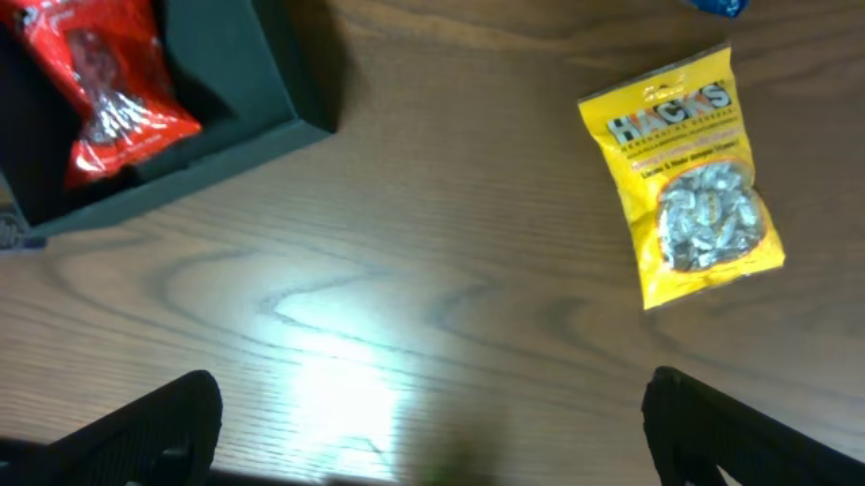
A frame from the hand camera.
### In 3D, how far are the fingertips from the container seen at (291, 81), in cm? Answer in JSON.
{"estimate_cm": 25.0}

